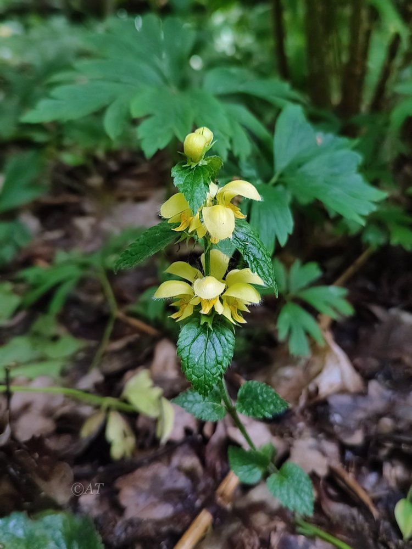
Operator: Depth ordering question: the green plant sprout at (220, 308) in front of the spot at pixel (262, 330) relative to the camera?
Robot: yes
Operator: Is the spot at pixel (5, 230) less than 10 in away from where the picture was taken?
Robot: no
Operator: Can you see whether the spot at pixel (228, 84) or the yellow flower cluster at (211, 289) is farther from the camera?
Robot: the spot at pixel (228, 84)
Operator: farther from camera: the green stem at (109, 321) than the palmate green leaf at (321, 167)?
Robot: yes
Operator: What's the distance from my viewpoint to the spot at pixel (395, 437)?
Robot: 13.0 in
